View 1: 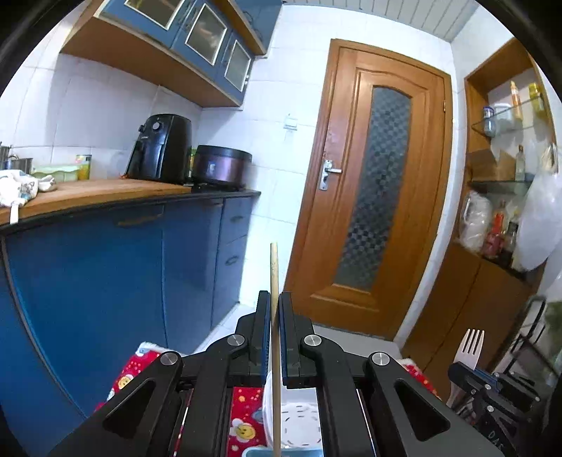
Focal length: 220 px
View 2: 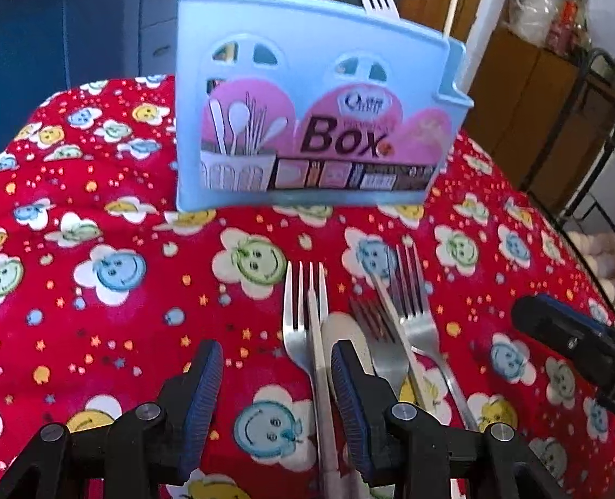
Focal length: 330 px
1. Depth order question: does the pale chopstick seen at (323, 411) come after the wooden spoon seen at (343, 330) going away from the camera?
Nope.
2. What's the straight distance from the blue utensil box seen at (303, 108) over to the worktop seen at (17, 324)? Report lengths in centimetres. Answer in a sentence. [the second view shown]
I get 18.7 centimetres.
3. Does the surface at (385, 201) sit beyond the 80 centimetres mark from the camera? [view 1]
Yep.
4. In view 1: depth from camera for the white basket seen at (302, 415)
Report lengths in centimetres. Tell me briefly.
Depth: 24.6 centimetres.
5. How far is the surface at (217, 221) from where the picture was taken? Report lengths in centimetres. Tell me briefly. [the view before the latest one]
Somewhere near 91.8 centimetres.
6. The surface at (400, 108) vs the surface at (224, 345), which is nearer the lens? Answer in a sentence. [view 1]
The surface at (224, 345) is closer.
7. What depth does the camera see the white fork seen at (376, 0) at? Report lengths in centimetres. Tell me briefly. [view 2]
Approximately 18.0 centimetres.
